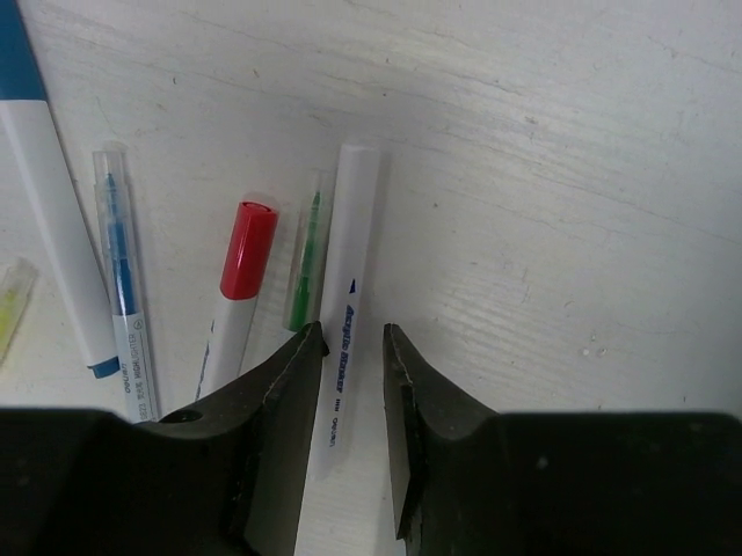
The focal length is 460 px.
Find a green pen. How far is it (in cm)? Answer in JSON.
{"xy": [313, 232], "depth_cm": 14.9}
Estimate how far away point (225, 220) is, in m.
0.150
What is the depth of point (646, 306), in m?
0.154
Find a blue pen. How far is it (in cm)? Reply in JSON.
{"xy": [111, 191], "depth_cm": 14.5}
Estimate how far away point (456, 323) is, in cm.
15.8
